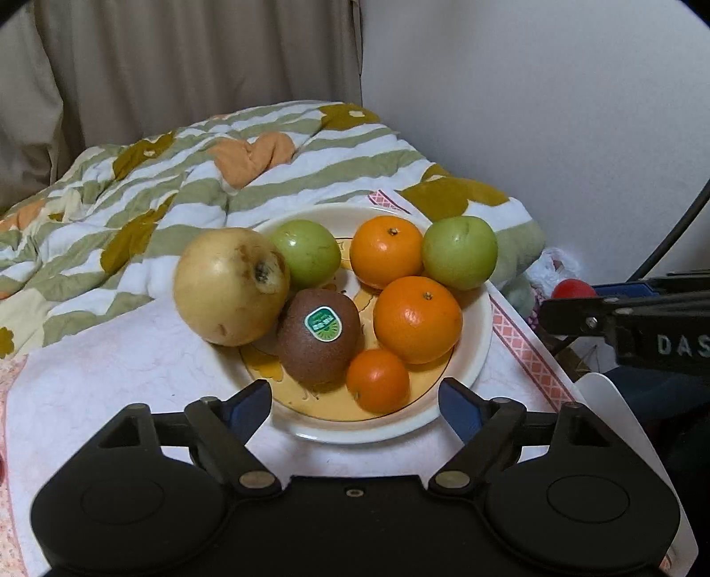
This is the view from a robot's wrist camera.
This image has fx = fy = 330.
Considering the gripper fingers open to 3 cm, is the kiwi narrow enough to fit between them? Write 1 for yes and 0 for no. Answer: 0
If the cream plate @ (480, 329) stays put, which way does the kiwi go to reach it, right or left? Answer: Right.
Which side is the cream plate @ (480, 329) on compared to the yellow pear in the image, right or left? Answer: Right.
